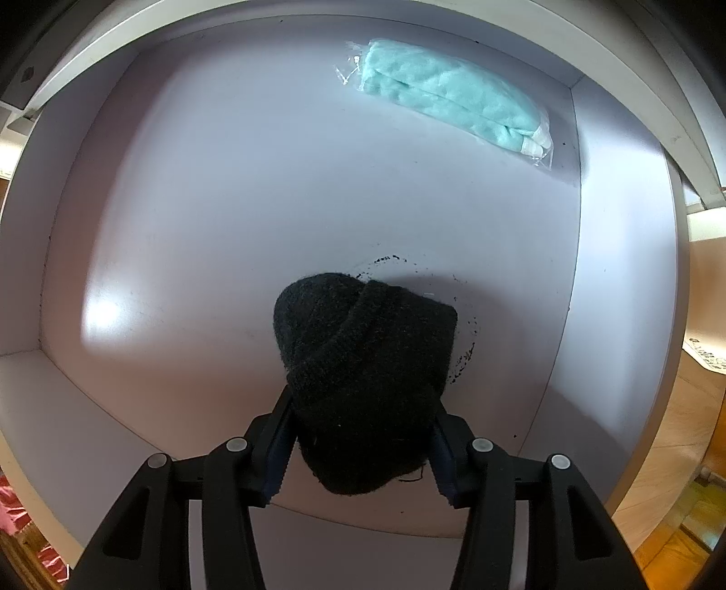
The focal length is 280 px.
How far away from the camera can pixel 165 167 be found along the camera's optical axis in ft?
0.419

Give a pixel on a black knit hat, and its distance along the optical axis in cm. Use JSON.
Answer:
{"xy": [368, 362], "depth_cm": 9.3}

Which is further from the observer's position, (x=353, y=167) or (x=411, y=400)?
(x=353, y=167)

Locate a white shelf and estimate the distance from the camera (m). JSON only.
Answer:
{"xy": [227, 204], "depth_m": 0.129}

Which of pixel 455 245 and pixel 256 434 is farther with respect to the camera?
pixel 455 245

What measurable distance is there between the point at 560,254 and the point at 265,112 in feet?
0.630

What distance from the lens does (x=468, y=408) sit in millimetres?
138

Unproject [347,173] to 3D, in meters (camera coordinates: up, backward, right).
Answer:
(0.070, -0.128, -0.005)

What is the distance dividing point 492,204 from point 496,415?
0.117 metres

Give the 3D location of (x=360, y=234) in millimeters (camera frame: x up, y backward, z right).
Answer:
(37, -130, 2)

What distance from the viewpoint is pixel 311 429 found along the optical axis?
0.291 ft

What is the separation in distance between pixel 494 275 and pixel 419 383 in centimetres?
7.7

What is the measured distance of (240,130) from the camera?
4.97 inches

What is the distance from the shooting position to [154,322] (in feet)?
0.435

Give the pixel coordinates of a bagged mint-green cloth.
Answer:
(454,95)

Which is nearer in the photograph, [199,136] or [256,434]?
[256,434]

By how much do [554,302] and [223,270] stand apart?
0.602 feet

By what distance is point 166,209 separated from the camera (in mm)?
129

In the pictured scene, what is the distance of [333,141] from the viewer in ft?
0.416

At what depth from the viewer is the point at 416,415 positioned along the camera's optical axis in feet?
0.292
